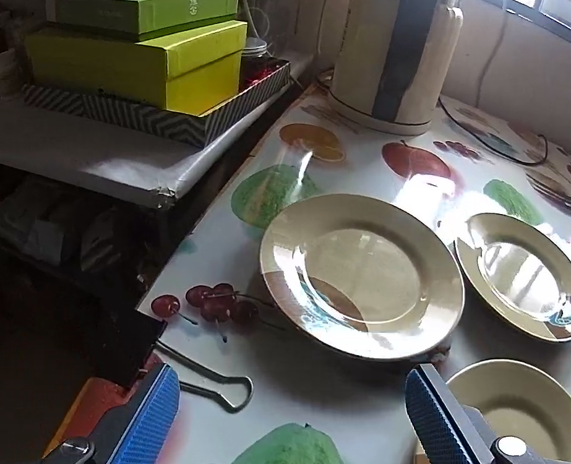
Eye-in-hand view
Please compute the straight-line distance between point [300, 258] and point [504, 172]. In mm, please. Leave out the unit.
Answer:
343
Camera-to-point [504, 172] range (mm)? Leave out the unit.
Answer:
438
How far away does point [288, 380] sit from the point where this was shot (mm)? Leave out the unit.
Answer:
209
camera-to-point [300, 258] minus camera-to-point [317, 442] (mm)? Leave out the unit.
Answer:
81
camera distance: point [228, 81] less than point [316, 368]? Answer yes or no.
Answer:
No.
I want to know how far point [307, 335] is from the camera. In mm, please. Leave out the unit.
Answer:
211
